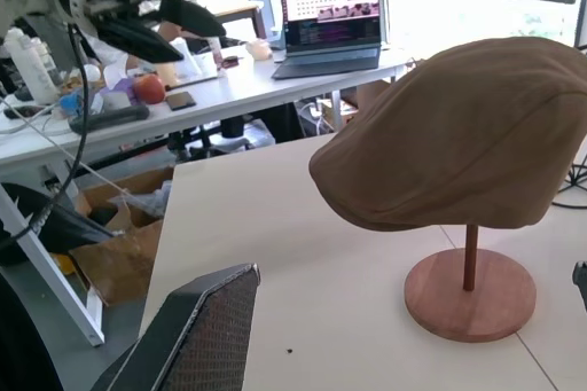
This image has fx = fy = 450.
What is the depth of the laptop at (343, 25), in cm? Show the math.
Real span ≈ 31.1 cm
Edges: (283, 31), (380, 23)
Span in the image = √((380 - 283)² + (31 - 23)²) = 97 px
Distance from the camera = focal length × real span / span in the image = 450 × 31.1 / 97 = 144.3 cm
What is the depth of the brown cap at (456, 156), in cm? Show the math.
Real span ≈ 13.6 cm
Edges: (455, 48), (458, 224)
Span in the image = √((458 - 455)² + (224 - 48)²) = 176 px
Distance from the camera = focal length × real span / span in the image = 450 × 13.6 / 176 = 34.8 cm
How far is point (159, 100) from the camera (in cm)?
128.5
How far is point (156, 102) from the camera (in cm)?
128.3
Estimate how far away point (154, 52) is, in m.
0.427
